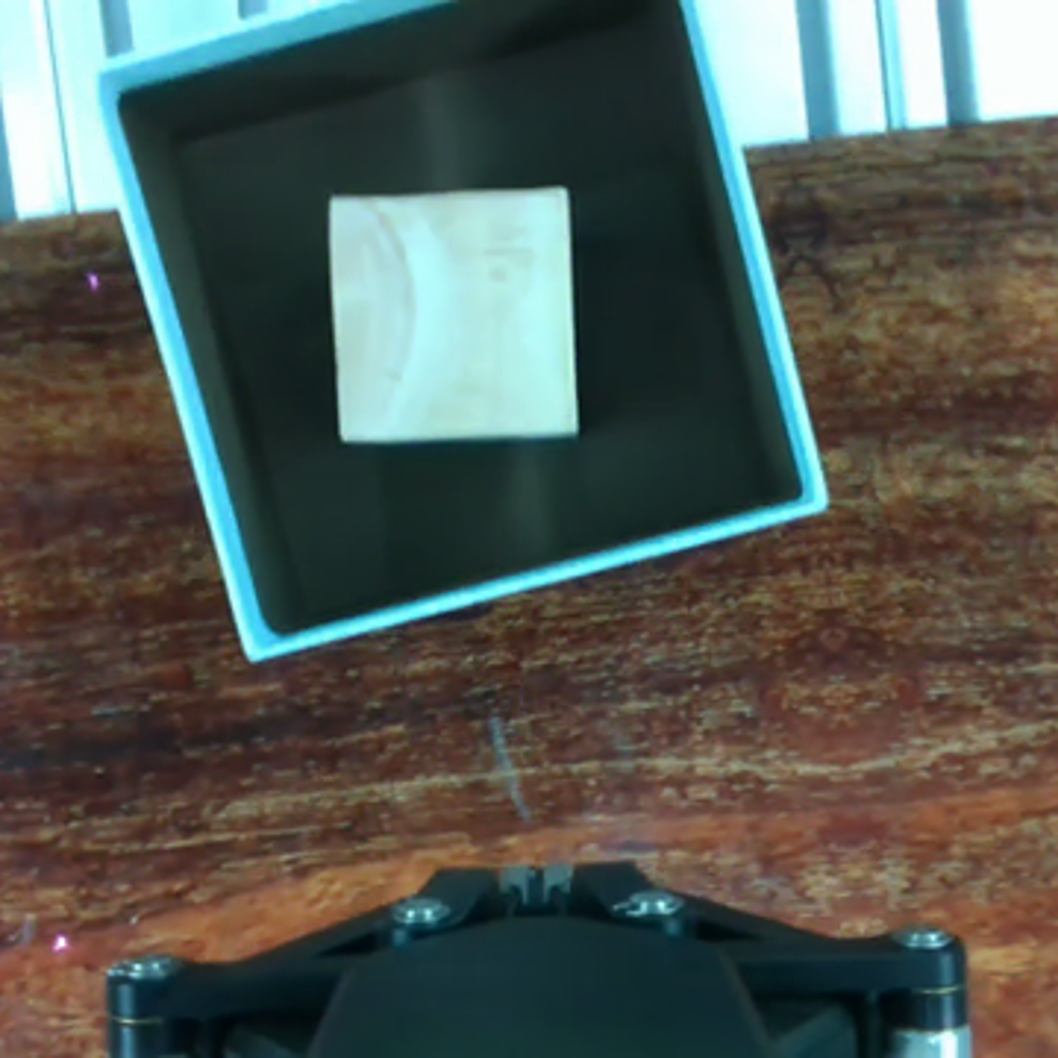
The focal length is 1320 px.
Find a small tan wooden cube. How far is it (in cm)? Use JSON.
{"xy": [454, 263], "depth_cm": 32.8}
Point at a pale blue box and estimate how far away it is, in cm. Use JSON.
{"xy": [374, 98], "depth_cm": 38.2}
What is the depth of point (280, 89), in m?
0.357
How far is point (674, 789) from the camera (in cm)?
39.8
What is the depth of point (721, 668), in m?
0.396
